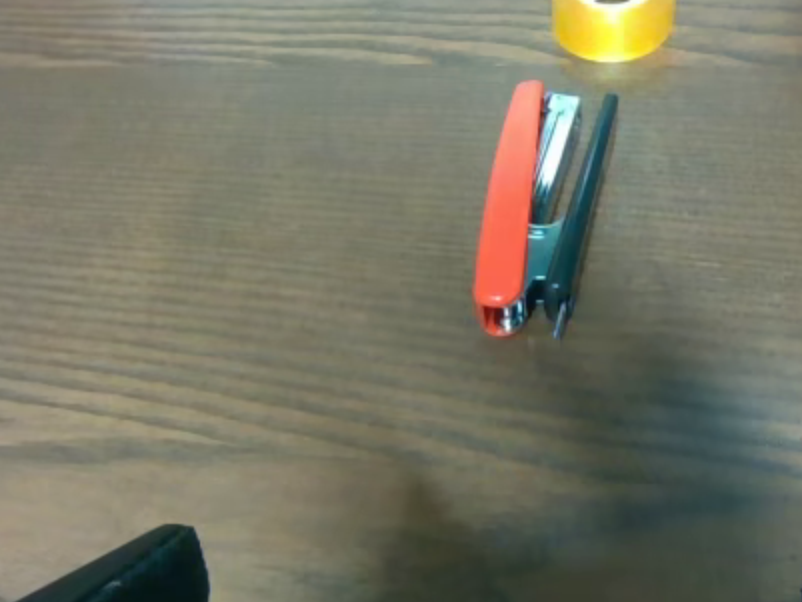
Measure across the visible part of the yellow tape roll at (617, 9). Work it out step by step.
True size: about 5.0 cm
Edge pixels: (553, 18), (673, 18)
Size in the image = 673 - 553 = 120 px
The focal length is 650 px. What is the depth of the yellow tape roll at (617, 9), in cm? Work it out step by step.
Distance = focal length * true size / size in the image = 650 * 5.0 / 120 = 27.1 cm
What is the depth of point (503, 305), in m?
0.194
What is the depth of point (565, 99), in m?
0.240
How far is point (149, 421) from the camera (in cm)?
21.1
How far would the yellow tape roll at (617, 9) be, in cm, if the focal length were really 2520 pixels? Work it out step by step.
Distance = focal length * true size / size in the image = 2520 * 5.0 / 120 = 105.0 cm
